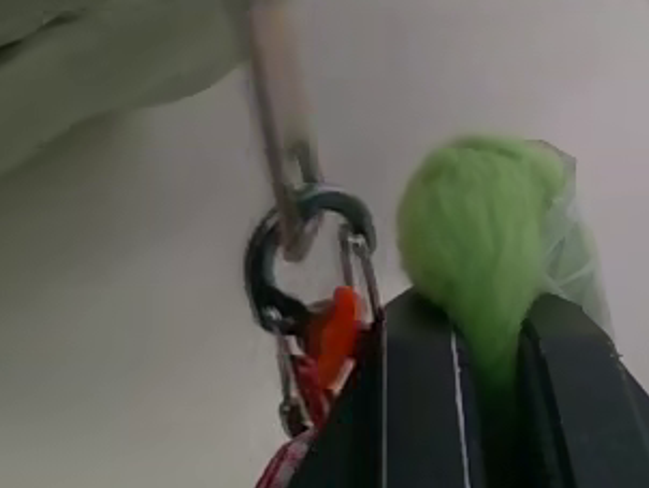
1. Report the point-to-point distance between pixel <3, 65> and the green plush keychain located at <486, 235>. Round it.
Around 6 centimeters.
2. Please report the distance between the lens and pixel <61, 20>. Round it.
Around 10 centimeters.
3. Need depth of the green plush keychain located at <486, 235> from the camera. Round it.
Around 8 centimeters.
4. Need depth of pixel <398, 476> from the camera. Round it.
Around 6 centimeters.
